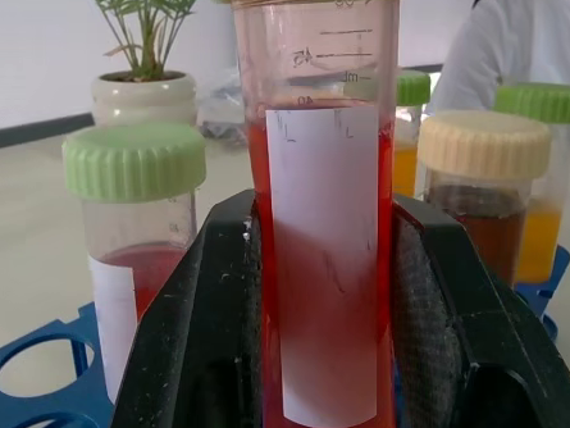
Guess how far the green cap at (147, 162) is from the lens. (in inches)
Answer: 4.6 in
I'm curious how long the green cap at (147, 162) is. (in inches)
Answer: 1.3 in
